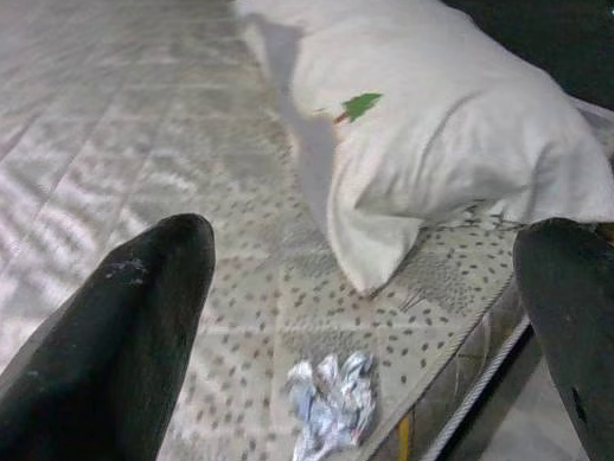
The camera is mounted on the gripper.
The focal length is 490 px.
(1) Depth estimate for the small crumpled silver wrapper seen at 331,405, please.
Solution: About 15 inches.
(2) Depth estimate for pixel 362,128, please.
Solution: About 20 inches.
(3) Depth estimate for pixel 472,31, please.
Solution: About 24 inches.
